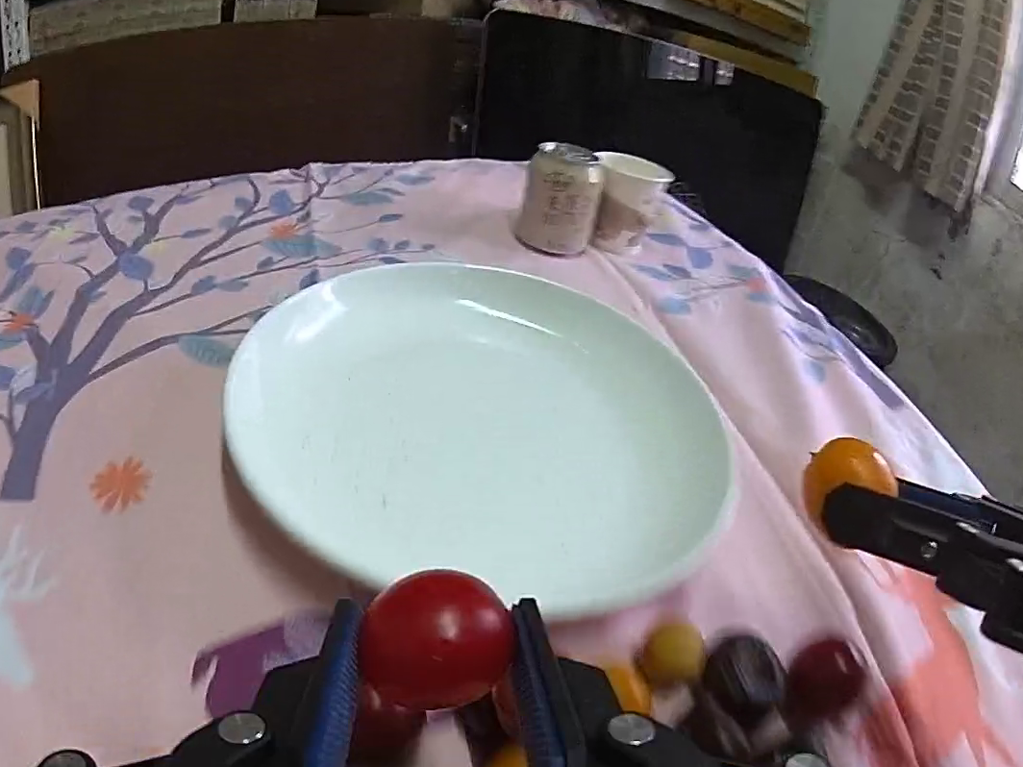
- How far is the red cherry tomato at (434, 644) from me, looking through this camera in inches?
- 4.1 in
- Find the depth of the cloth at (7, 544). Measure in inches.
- 8.9 in
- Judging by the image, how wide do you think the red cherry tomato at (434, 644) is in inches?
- 1.1 in
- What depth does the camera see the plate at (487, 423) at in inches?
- 12.2 in
